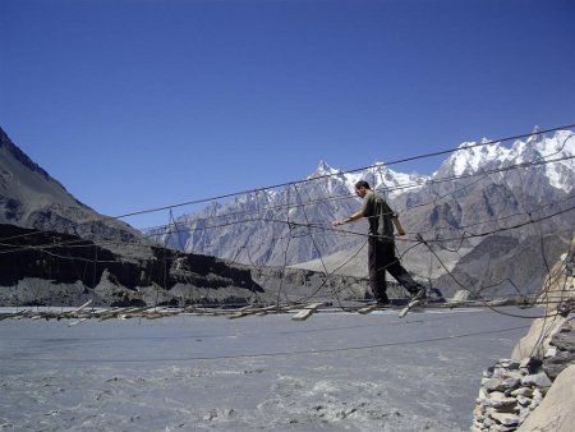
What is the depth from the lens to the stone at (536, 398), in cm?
942.2
